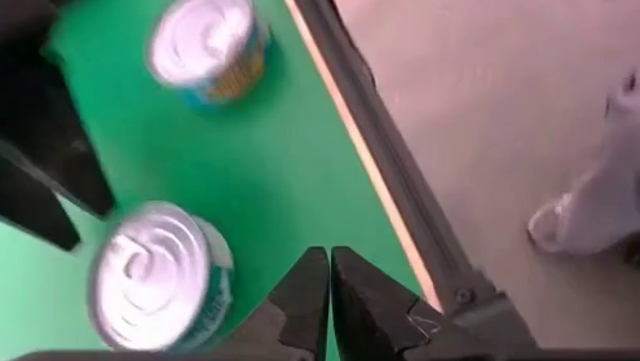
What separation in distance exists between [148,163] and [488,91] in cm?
105.4

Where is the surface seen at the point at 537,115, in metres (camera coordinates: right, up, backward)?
(0.543, 0.162, -1.091)

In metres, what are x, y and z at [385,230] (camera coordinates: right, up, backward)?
(0.035, -0.027, -0.227)

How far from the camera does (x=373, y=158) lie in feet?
0.803

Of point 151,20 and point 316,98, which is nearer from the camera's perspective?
point 316,98

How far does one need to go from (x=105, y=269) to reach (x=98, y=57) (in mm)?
217

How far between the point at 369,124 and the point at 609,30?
1.154 metres

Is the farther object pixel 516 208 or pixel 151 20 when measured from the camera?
pixel 516 208

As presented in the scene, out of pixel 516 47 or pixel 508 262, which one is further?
pixel 516 47

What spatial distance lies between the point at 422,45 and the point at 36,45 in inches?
47.67

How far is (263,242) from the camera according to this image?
249 mm

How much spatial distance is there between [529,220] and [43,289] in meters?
1.000

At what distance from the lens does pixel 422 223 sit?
0.733 ft

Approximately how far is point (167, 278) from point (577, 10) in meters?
1.297

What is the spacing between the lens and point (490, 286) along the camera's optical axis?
0.657ft

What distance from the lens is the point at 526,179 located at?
1.047 metres

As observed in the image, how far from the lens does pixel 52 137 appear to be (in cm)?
19.7

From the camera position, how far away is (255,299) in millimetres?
238

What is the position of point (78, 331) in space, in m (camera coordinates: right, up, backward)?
(-0.165, -0.103, -0.270)

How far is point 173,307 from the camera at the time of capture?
0.715 ft

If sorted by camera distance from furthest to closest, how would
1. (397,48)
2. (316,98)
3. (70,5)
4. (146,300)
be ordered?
(397,48), (70,5), (316,98), (146,300)

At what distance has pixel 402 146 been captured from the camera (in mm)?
241

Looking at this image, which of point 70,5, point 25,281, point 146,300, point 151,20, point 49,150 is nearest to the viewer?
point 49,150
